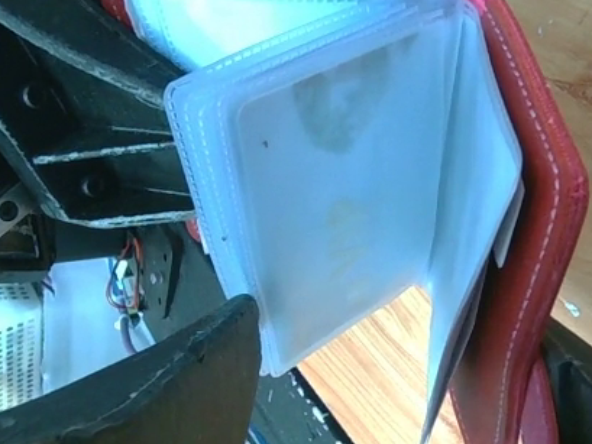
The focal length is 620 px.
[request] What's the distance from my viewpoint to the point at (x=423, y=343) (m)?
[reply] approximately 0.255 meters
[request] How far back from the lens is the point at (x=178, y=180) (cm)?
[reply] approximately 18.2 centimeters
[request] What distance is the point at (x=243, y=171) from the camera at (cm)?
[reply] approximately 12.3 centimeters
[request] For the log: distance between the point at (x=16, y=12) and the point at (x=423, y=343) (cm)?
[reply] approximately 18.3 centimeters
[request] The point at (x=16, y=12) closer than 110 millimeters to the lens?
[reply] no
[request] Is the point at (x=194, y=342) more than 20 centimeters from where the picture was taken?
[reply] no
